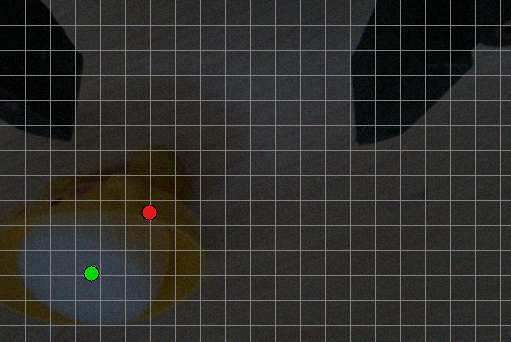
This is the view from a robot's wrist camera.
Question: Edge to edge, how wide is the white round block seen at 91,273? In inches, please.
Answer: To fit around the white round block seen at 91,273, the fingers should spread 2.5 inches.

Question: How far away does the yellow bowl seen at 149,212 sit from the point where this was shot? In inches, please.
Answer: The range from the camera to the yellow bowl seen at 149,212 is 6.6 inches.

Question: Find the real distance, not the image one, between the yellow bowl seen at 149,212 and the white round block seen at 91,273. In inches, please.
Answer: The 3D distance between the yellow bowl seen at 149,212 and the white round block seen at 91,273 comes to 1.5 inches.

